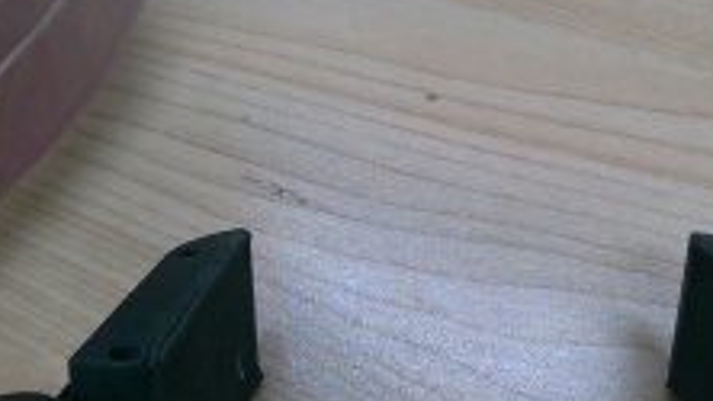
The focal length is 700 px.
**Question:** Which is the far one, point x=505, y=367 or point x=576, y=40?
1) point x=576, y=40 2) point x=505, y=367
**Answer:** 1

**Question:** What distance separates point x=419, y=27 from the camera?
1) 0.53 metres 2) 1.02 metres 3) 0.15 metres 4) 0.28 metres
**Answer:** 3

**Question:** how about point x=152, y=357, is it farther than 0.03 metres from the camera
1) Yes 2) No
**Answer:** 1

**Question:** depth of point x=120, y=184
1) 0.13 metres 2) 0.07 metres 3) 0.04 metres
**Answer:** 1

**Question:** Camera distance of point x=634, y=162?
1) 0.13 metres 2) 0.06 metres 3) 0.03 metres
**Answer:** 1

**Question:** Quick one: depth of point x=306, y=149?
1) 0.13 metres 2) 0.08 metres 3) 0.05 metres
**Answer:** 1

